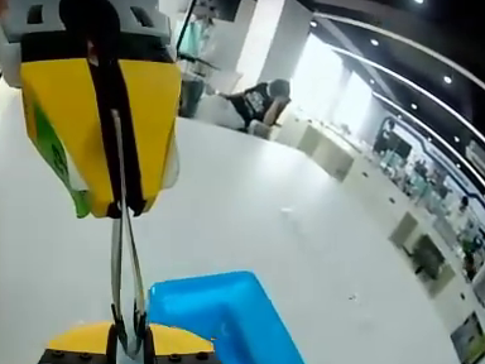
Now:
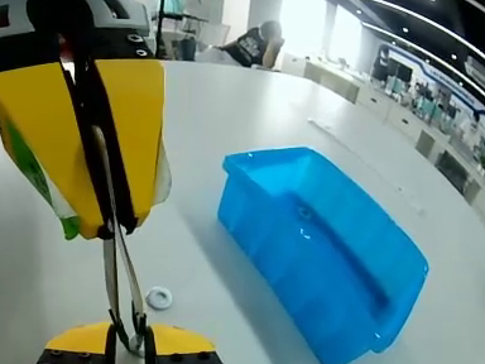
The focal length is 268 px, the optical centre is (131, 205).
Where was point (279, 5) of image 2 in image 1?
[296, 62]
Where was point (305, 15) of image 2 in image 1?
[318, 77]
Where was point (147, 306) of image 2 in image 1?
out of view
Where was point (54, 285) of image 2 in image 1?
out of view
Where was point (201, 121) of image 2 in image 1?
[165, 201]
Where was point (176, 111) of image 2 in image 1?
hidden
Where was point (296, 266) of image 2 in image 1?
out of view
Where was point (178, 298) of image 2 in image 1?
out of view
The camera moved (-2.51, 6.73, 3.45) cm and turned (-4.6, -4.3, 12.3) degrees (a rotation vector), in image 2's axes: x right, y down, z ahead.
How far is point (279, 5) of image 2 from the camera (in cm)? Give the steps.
Match in image 1: (296, 62)
Lens distortion: too large to triangulate
Depth ~ 281.9 cm
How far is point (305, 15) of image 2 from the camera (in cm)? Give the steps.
Match in image 1: (318, 77)
Lens distortion: too large to triangulate
Depth ~ 296.4 cm
